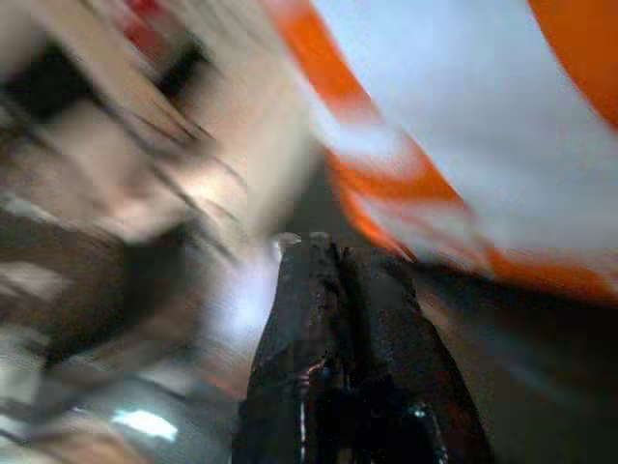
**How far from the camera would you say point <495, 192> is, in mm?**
140 millimetres

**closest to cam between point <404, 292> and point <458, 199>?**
point <404, 292>

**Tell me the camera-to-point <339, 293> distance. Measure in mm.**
72 millimetres

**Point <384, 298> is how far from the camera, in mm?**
69 millimetres

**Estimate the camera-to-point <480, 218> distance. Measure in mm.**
163 millimetres

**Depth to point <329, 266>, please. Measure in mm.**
77 millimetres

